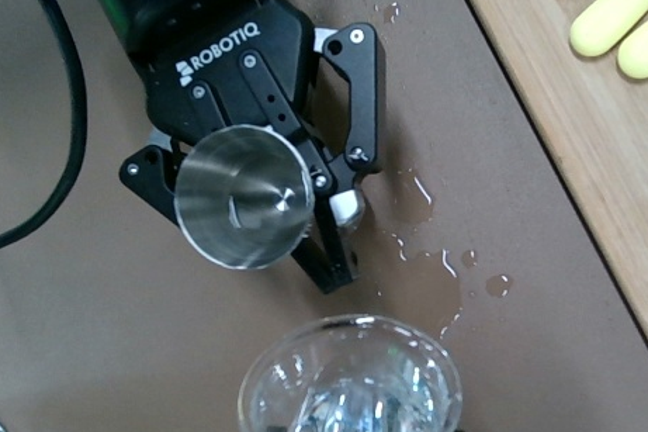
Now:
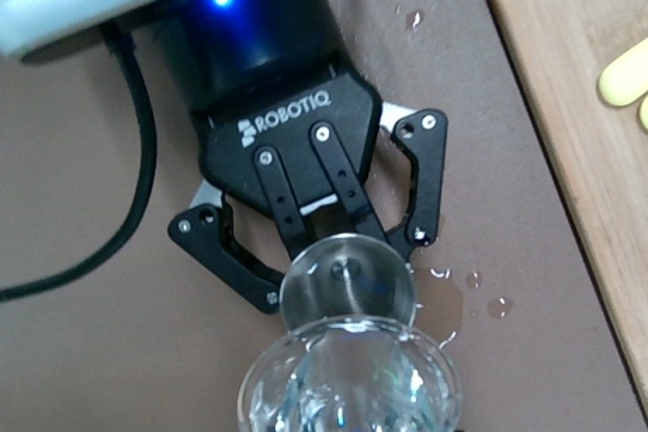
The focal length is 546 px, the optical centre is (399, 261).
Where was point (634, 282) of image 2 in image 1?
[637, 241]
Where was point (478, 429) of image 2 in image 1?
[488, 419]
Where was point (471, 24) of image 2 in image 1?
[445, 7]
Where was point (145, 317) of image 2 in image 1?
[169, 316]
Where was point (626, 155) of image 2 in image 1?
[610, 106]
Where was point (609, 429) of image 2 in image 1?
[636, 416]
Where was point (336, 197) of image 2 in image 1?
moved
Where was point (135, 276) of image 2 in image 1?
[161, 279]
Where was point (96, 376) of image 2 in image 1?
[130, 375]
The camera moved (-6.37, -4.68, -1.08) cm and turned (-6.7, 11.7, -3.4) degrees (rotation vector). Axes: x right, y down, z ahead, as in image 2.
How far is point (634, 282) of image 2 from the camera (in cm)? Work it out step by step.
In image 1: (637, 241)
Lens distortion: small
Without the rotation = (637, 241) rotated by (6.7, -11.7, 3.4) degrees = (518, 190)
Parallax in x = 518 - 634 = -116 px
Pixels from centre = 518 - 399 = 119 px
Depth = (focal length * move right - pixels from centre * move ahead) / parallax = (546 * (-6.37) - 119 * (-1.08)) / (-116) = (-3478.02 - (-128.52)) / (-116) = -3349.5 / (-116) = 28.9 cm
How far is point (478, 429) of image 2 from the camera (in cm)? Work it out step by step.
In image 1: (488, 419)
Lens distortion: small
Without the rotation = (488, 419) rotated by (6.7, -11.7, 3.4) degrees = (368, 352)
Parallax in x = 368 - 478 = -110 px
Pixels from centre = 368 - 399 = -31 px
Depth = (focal length * move right - pixels from centre * move ahead) / parallax = (546 * (-6.37) - (-31) * (-1.08)) / (-110) = (-3478.02 - 33.48) / (-110) = -3511.5 / (-110) = 31.9 cm
